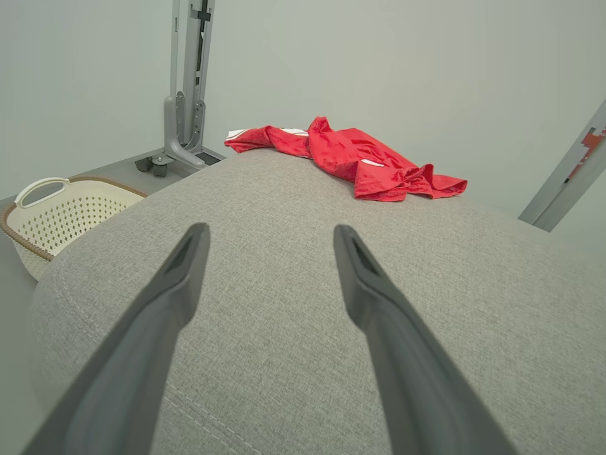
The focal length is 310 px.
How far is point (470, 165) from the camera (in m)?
0.724
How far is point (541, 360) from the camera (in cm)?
23.2
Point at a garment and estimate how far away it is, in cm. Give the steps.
Position in the image: (344, 146)
Opposite edges: (263, 127), (444, 197)
Size in the image = sqrt((444 - 263)^2 + (197 - 127)^2) = 194 px
Real size: about 29.7 cm
Distance from the camera = focal length * real size / size in the image = 310 * 29.7 / 194 = 47.5 cm
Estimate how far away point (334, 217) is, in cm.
34.3
